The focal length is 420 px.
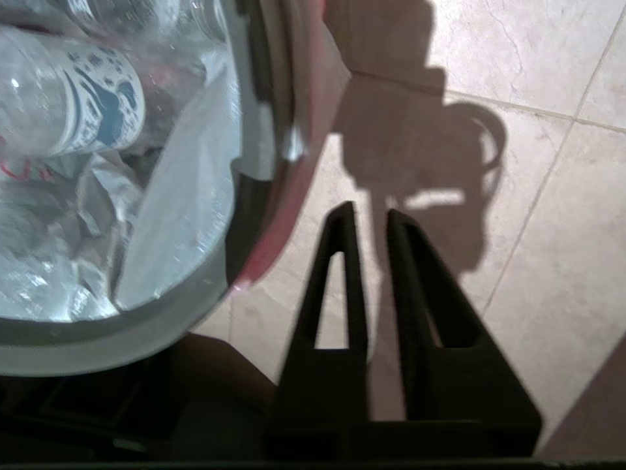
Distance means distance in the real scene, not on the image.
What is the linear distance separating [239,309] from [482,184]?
333mm

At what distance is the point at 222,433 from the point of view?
504 mm

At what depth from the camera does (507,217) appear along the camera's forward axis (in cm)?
43.3

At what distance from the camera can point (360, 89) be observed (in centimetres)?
38.9

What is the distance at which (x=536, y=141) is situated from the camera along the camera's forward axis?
1.274ft

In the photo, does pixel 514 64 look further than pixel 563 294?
No

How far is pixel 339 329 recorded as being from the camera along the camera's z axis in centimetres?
56.5

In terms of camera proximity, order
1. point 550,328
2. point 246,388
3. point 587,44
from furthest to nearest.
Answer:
point 246,388
point 550,328
point 587,44

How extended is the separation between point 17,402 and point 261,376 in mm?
288

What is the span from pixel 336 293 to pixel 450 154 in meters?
0.228

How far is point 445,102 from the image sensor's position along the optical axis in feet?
1.256

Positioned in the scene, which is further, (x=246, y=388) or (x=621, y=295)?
(x=246, y=388)

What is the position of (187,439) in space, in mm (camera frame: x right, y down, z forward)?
(-136, 222, 456)

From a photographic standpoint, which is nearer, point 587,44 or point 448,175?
point 587,44

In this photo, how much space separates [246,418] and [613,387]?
503 mm

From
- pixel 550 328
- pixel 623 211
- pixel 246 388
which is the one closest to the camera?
pixel 623 211

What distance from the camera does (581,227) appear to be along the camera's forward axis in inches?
16.80

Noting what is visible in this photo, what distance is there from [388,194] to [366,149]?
5.5 cm

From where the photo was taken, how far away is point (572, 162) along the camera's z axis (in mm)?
393

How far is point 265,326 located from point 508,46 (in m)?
0.421

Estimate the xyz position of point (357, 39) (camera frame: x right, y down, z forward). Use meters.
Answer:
(0.040, -0.174, 0.367)

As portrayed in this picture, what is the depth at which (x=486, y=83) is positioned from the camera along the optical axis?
369 mm

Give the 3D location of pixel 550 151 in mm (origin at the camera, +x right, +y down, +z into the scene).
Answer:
(231, -82, 391)
